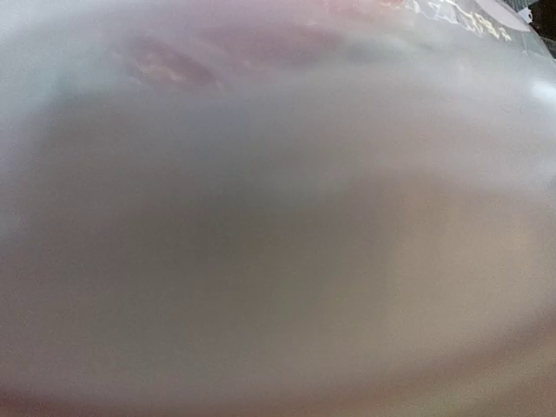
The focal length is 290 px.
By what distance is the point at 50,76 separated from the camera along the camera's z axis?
85mm

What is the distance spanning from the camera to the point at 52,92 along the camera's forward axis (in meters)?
0.086

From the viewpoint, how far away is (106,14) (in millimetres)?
93

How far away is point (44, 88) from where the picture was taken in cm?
8.4
